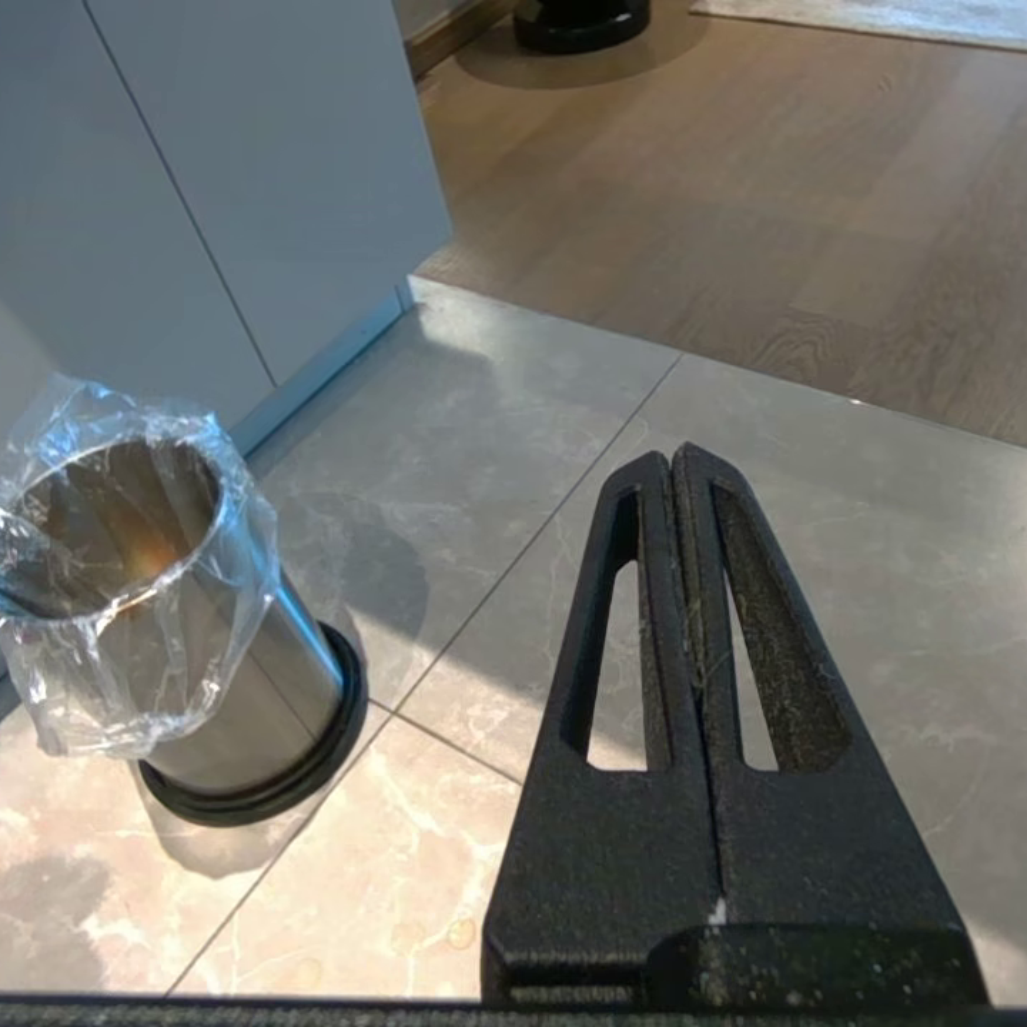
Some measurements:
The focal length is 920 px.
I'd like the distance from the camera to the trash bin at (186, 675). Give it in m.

That's 0.656 m.

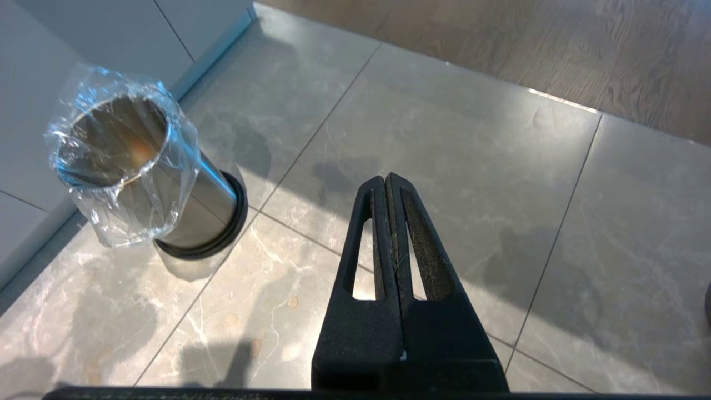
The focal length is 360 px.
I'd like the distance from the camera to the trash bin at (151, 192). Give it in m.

That's 0.554 m.

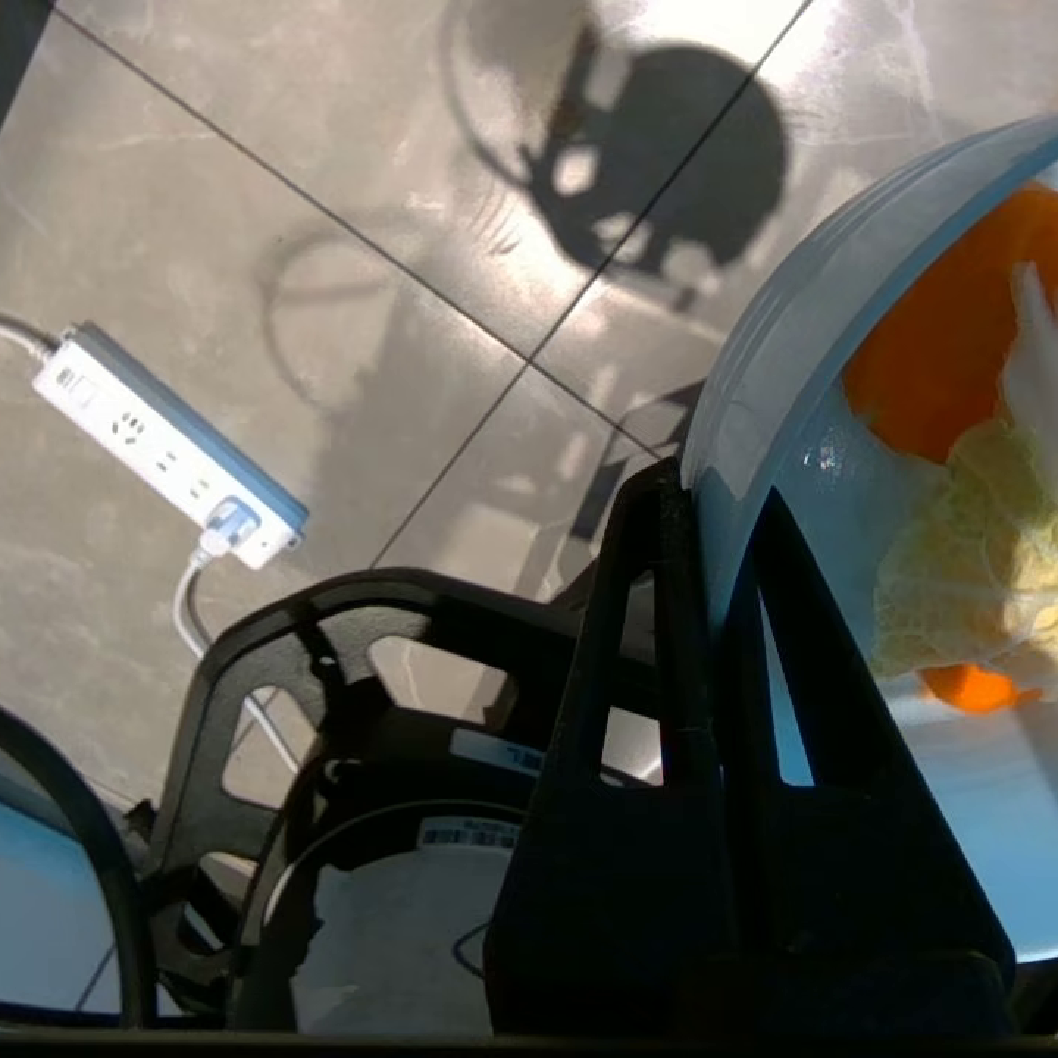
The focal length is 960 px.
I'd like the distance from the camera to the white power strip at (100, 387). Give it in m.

That's 0.674 m.

